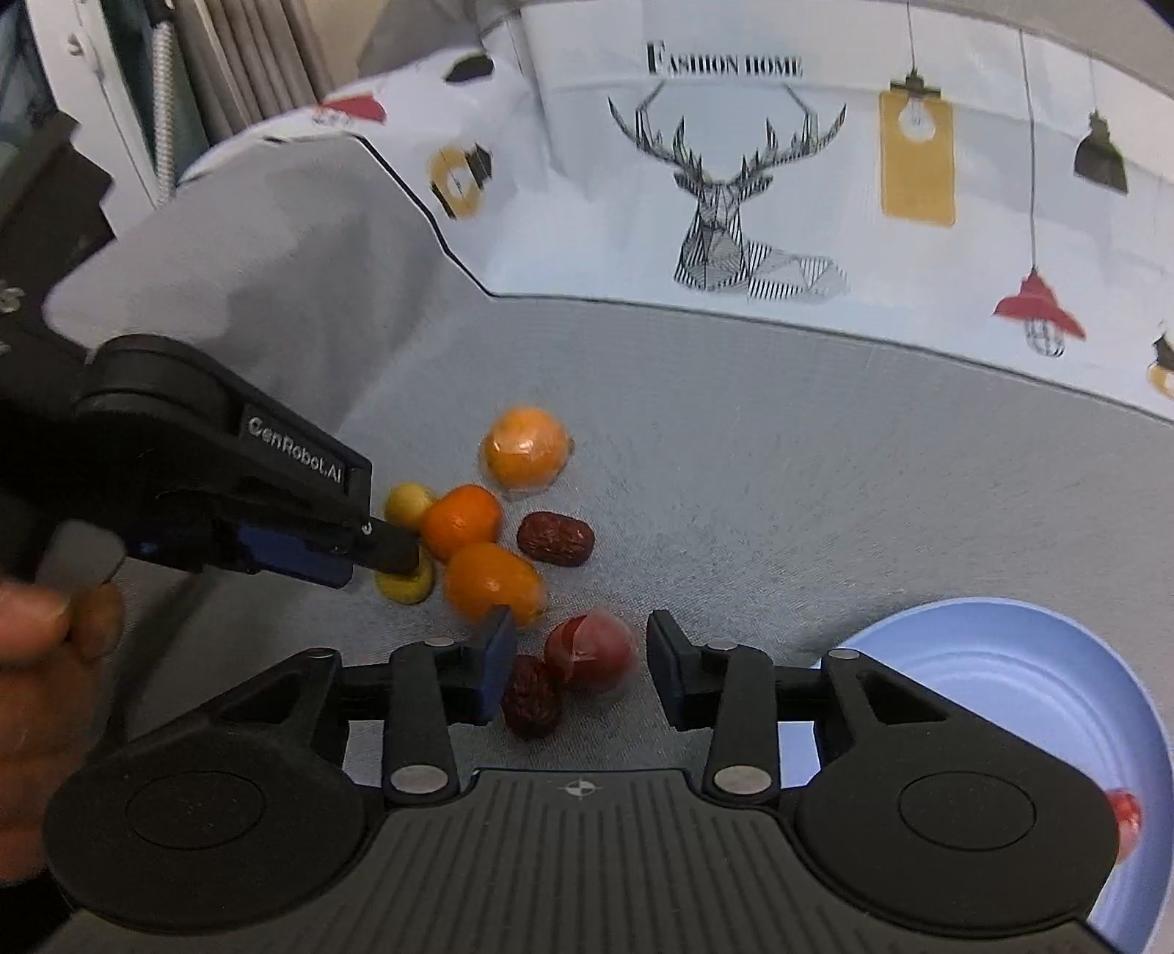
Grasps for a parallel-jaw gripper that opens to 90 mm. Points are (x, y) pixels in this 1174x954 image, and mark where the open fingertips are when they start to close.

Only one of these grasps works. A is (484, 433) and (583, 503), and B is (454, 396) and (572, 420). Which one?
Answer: A

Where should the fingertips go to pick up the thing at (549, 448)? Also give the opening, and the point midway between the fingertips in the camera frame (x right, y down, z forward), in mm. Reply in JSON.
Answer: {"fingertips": [[473, 488], [594, 441]], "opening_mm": 64, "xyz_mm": [-23, -12, 269]}

